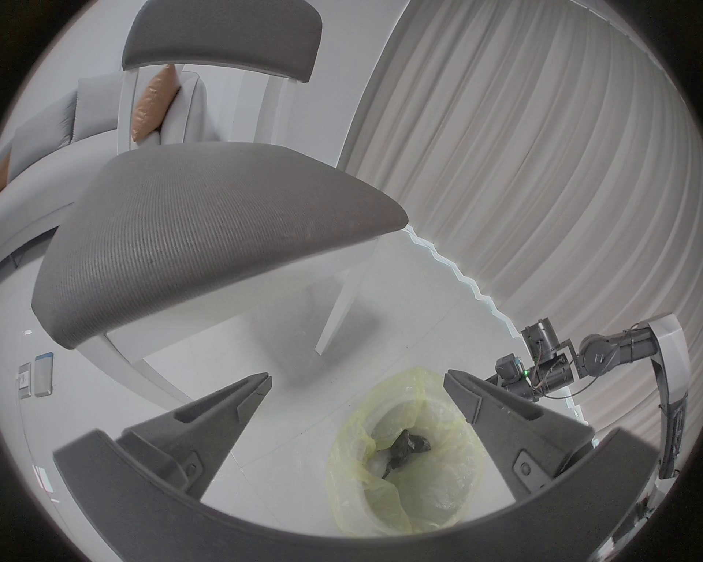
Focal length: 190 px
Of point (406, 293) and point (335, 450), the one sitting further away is point (406, 293).
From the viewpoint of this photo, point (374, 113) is 137.7 centimetres away.
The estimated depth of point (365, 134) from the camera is 151.1 centimetres.
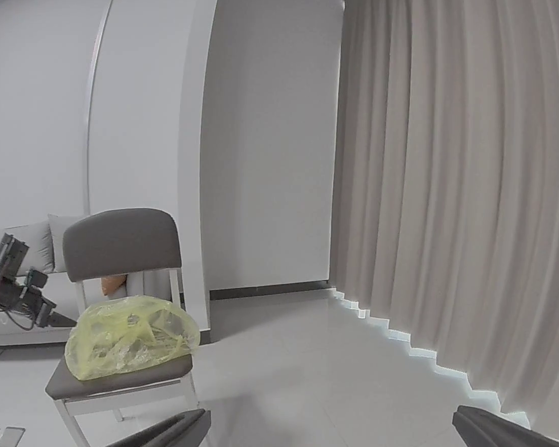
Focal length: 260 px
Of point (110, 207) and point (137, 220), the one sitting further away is point (110, 207).
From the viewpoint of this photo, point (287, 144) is 225.0 centimetres away.
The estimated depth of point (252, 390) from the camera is 103.2 centimetres.
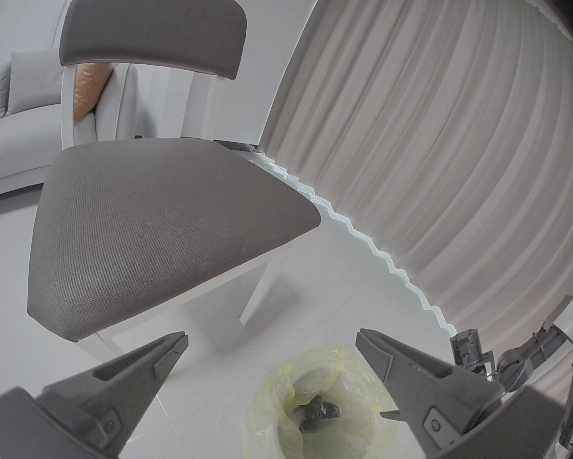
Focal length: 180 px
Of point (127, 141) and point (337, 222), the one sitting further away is point (337, 222).
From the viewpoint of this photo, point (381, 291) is 99.1 centimetres away.
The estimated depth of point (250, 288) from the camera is 65.9 centimetres.
